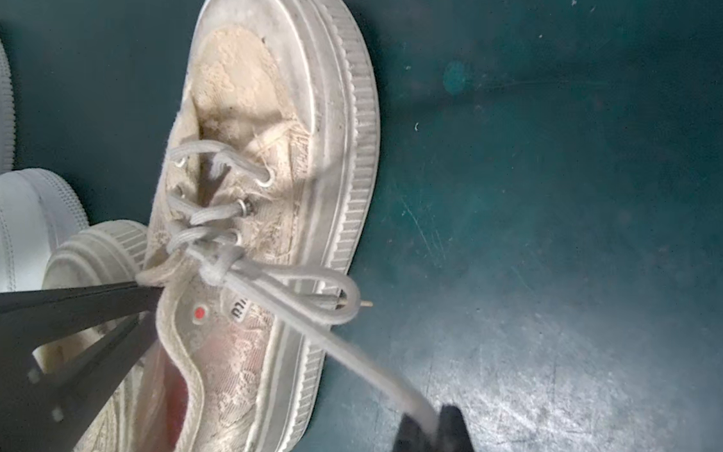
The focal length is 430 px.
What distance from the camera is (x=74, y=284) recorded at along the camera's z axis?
280 millimetres

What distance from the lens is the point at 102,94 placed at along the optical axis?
0.336m

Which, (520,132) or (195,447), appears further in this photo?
(195,447)

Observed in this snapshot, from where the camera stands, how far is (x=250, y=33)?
0.204 metres

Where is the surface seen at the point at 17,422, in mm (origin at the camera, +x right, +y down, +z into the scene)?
(-131, 70, 190)

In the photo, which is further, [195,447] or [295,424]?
[295,424]

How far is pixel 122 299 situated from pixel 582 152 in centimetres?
22.8

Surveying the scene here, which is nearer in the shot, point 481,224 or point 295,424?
point 481,224

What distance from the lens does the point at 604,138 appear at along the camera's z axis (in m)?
0.169

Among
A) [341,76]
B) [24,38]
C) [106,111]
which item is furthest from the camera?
[24,38]

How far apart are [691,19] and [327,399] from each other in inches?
9.66

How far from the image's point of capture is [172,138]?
0.744 feet

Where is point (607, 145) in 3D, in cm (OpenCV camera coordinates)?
(10.4, -3.2, 16.9)

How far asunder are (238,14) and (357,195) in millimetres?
98

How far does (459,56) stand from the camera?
0.197 metres

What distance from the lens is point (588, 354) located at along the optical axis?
7.13 inches

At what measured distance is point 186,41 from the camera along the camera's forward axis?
28.8 centimetres

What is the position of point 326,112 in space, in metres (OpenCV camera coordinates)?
(-0.014, -0.048, 0.194)

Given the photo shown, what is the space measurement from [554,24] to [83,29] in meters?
0.339

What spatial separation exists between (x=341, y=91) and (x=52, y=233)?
0.855 ft

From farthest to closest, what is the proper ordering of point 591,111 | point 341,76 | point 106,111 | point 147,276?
point 106,111 > point 147,276 > point 341,76 > point 591,111

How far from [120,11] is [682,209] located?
364mm

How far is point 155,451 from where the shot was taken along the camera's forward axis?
0.747 feet
